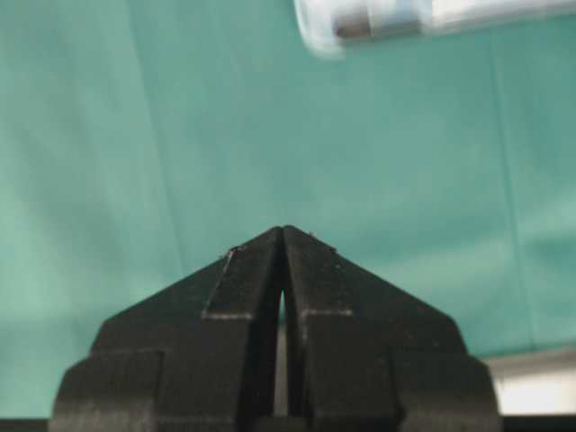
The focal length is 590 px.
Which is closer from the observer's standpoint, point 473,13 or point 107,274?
point 473,13

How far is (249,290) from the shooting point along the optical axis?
0.343 feet

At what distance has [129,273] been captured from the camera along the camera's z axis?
0.43 m

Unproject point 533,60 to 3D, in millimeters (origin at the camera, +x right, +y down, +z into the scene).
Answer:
(169, -111, 397)

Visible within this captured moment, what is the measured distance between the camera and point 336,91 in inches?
16.00

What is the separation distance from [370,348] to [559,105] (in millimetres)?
377

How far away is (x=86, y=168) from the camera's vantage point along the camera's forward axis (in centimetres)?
42.3

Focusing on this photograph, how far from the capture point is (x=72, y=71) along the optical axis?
0.41 m

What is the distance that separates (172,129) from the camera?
0.42m

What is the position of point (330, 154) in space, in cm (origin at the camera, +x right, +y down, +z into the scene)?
(3.3, -4.9, 41.2)

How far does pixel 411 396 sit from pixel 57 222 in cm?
39.7

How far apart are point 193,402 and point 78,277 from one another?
0.38 metres

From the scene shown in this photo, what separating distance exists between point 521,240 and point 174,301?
36.7 centimetres

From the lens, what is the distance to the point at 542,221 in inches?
16.20

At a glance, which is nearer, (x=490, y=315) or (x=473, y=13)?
(x=473, y=13)

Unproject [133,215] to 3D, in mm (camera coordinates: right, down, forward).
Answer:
(-110, -6, 426)

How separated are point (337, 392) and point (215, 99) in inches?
13.96

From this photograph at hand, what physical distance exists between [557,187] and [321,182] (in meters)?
0.16

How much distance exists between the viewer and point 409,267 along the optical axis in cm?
42.1

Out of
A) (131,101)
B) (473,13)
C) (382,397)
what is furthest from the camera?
(131,101)

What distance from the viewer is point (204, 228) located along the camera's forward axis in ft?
1.39

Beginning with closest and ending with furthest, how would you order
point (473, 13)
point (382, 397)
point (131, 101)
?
point (382, 397) < point (473, 13) < point (131, 101)
